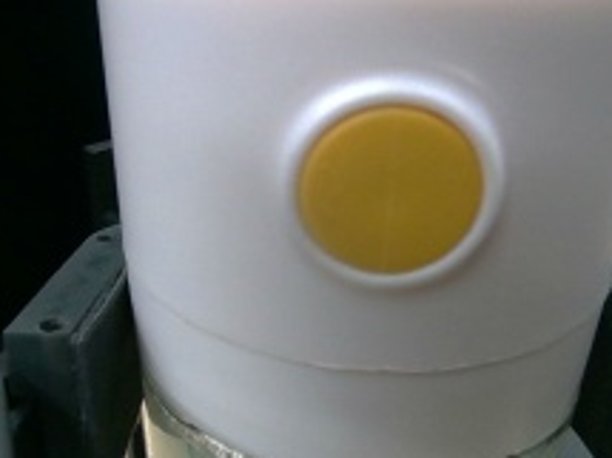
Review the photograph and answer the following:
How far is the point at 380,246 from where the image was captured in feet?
0.171

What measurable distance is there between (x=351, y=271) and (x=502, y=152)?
0.62 inches

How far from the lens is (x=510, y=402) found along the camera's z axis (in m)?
0.064

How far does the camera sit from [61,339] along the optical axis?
0.067 m

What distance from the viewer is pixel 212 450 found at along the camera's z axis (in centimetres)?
6.7

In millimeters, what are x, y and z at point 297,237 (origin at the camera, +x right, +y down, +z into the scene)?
(-1, 1, 52)

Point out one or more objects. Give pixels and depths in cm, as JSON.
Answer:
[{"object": "yellow button", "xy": [388, 189], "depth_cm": 5.0}]

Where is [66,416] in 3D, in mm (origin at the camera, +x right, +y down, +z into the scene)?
(-27, 22, 70)

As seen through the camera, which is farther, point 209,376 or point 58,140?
point 58,140

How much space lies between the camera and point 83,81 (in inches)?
54.29

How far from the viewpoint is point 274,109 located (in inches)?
1.91

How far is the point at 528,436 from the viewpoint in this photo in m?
0.068

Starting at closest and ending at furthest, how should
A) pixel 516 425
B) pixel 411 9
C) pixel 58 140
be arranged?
1. pixel 411 9
2. pixel 516 425
3. pixel 58 140

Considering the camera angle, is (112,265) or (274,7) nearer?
(274,7)

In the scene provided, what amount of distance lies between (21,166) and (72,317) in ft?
4.633

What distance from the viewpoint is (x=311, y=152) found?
49 millimetres

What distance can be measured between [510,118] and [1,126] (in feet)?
4.639

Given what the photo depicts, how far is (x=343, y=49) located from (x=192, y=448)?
0.153 ft
